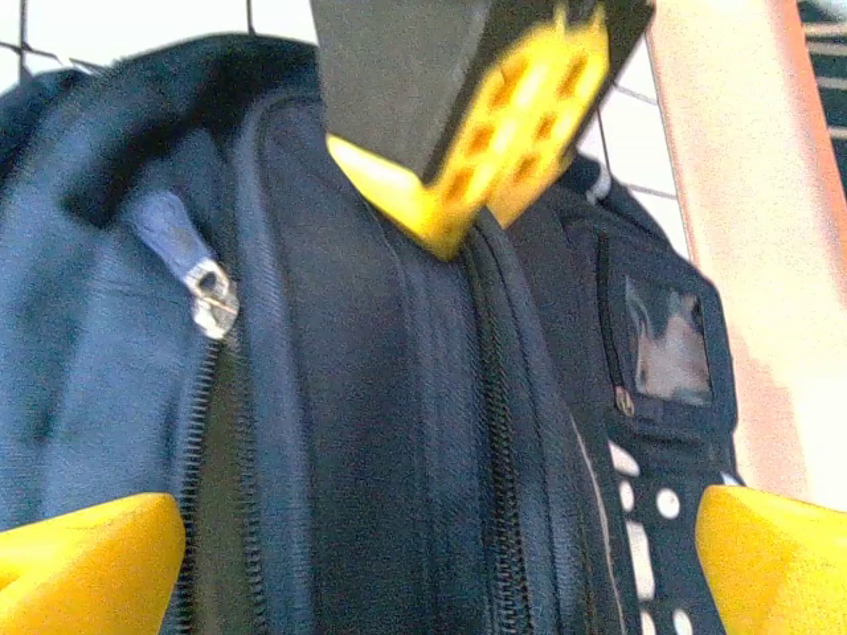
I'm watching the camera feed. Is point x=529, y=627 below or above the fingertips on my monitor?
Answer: Point x=529, y=627 appears below the fingertips in the shot.
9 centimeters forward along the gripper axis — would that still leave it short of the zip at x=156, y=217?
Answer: nope
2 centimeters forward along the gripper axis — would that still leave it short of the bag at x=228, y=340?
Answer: yep
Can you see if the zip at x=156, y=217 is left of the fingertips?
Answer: yep
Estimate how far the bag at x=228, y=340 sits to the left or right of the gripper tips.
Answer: Measured sideways from the fingers, the position of the bag at x=228, y=340 is 4.4 centimeters to the left.
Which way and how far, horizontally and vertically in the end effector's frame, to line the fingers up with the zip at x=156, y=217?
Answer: To line the gripper up with the zip at x=156, y=217 in its own frame, it should move 6.9 centimeters to the left and 3.8 centimeters up.
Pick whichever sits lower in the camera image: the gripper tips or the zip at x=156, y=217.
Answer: The gripper tips are lower in the camera image.
